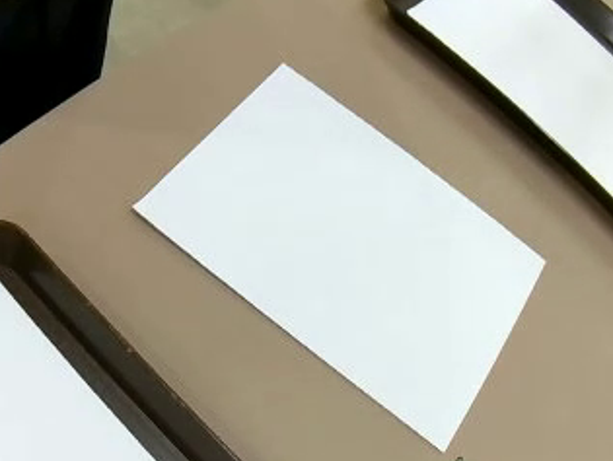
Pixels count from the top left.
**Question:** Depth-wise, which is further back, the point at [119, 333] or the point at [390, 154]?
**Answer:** point at [390, 154]

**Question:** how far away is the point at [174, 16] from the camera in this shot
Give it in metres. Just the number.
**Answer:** 1.852

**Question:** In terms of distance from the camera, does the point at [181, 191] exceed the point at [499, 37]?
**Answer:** No

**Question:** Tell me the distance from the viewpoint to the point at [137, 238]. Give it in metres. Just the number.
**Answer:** 0.510

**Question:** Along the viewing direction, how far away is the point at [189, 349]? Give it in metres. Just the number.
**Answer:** 0.482

